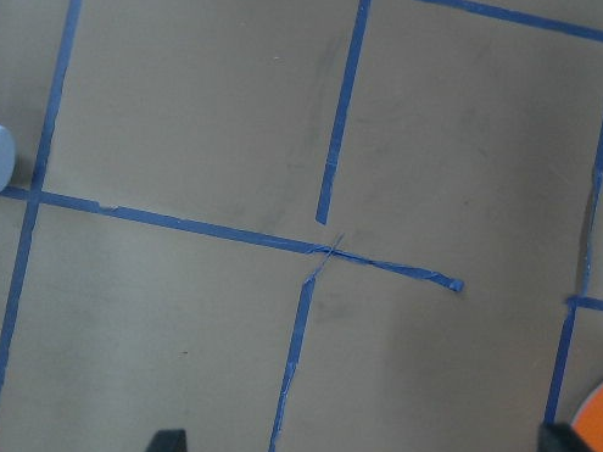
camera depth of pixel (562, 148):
50.2 centimetres
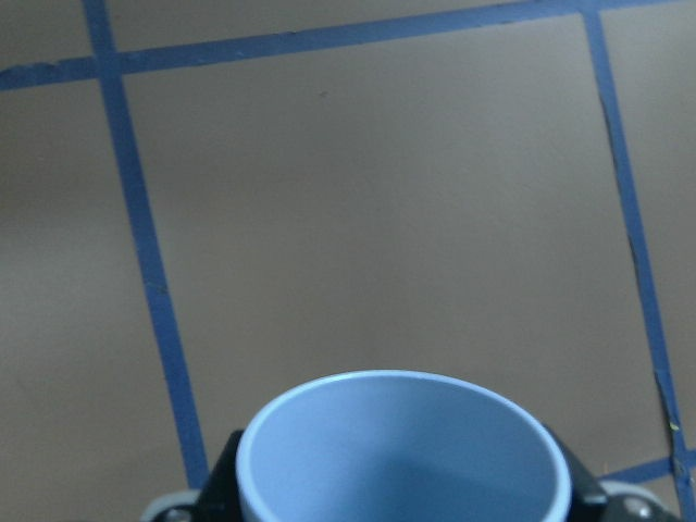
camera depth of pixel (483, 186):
24.9 centimetres
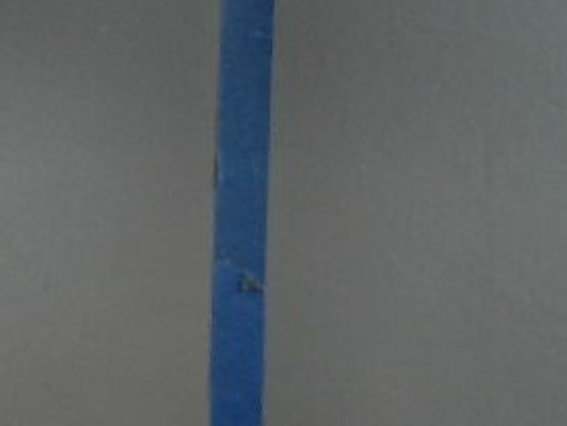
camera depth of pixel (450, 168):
18.5 centimetres
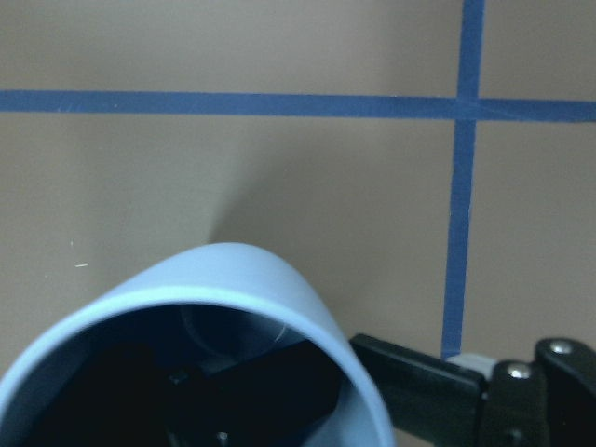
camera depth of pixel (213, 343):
19.4 centimetres
